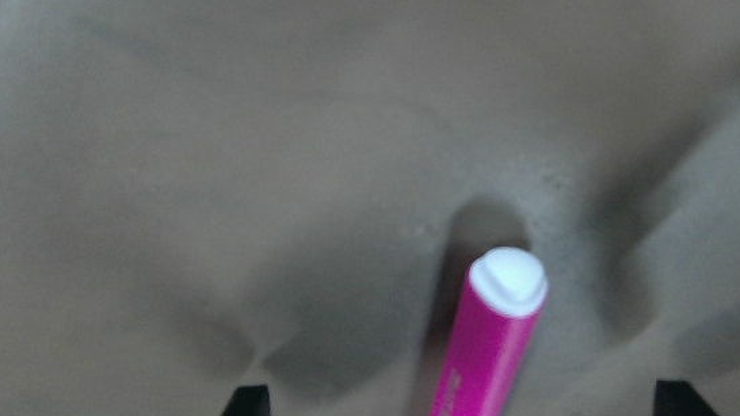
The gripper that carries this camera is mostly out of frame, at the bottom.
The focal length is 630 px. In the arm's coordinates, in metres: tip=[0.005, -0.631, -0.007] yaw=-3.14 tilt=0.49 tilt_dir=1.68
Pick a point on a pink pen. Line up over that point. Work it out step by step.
Pink pen: at (507, 285)
Spot straight below the gripper: (459, 402)
Offset right in the picture ≈ 0.006 m
Offset up in the picture ≈ 0.054 m
Picture right, in the arm's axes = (cos(yaw), sin(yaw)) = (cos(-3.14), sin(-3.14)) = (-1.000, -0.002)
Picture up, in the arm's axes = (-sin(yaw), cos(yaw)) = (0.002, -1.000)
Move = offset right · picture right + offset up · picture up = 0.006 · (-1.000, -0.002) + 0.054 · (0.002, -1.000) = (-0.006, -0.054) m
Target = tip + move = (0.005, -0.631) + (-0.006, -0.054) = (-0.001, -0.685) m
Distance to move = √((-0.006)² + (-0.054)²) = 0.054 m
Already lined up (within 0.02 m)? 0.054 ≥ 0.02, so no
